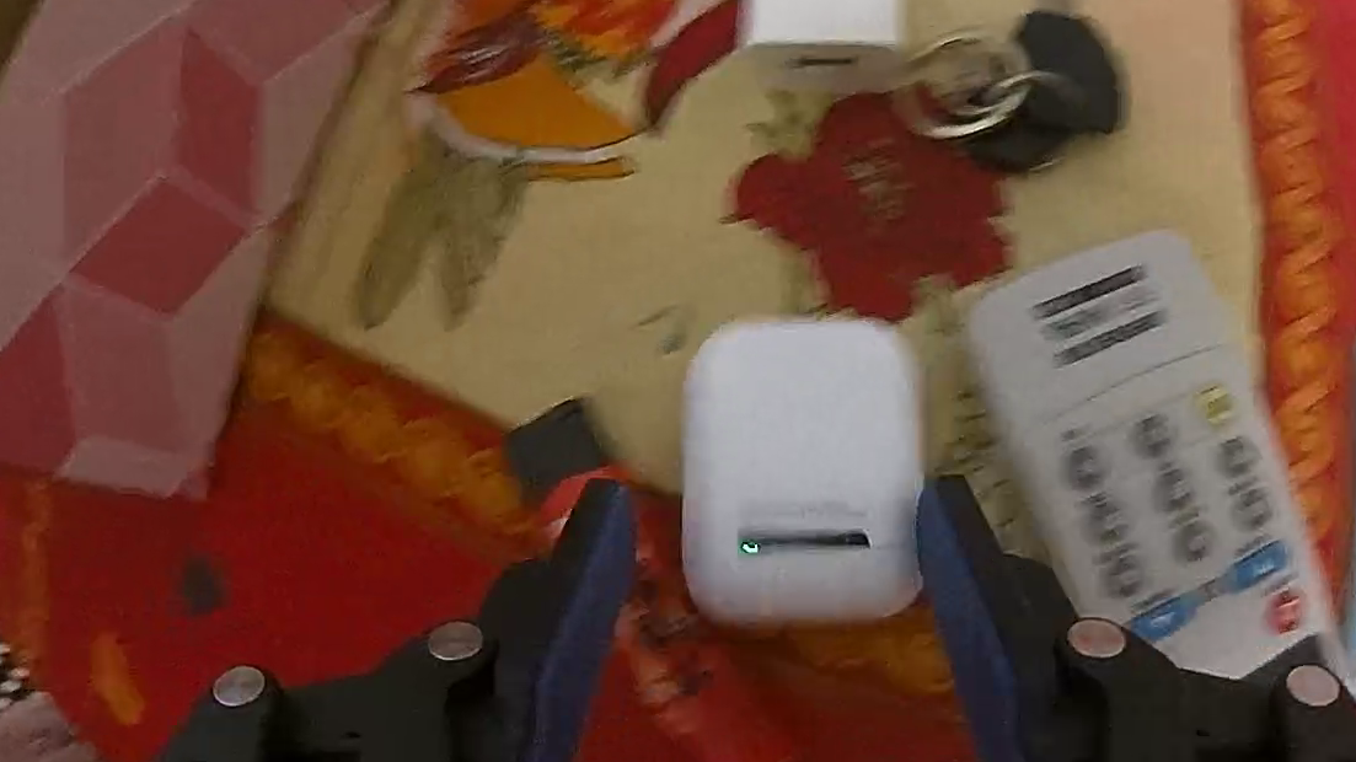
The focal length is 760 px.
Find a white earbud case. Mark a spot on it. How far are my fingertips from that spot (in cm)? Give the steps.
Where the fingertips would meet: at (783, 509), depth: about 12.9 cm
White earbud case: at (799, 473), depth: about 12.1 cm
Ahead = object depth - fingertip depth = 12.1 - 12.9 = -0.8 cm
Right of the fingertips: about 0.3 cm
Down from the fingertips: about -0.8 cm
Total distance = sqrt(ahead^2 + right^2 + down^2) = sqrt((-0.8)^2 + 0.3^2 + (-0.8)^2) = 1.2 cm
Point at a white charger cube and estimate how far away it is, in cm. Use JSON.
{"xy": [824, 12], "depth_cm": 15.8}
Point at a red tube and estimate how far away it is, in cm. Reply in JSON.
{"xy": [711, 688], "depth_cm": 13.0}
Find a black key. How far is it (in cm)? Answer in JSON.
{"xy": [1049, 80], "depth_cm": 15.7}
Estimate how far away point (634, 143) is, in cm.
17.4
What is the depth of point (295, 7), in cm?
15.7
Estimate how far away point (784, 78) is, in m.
0.171
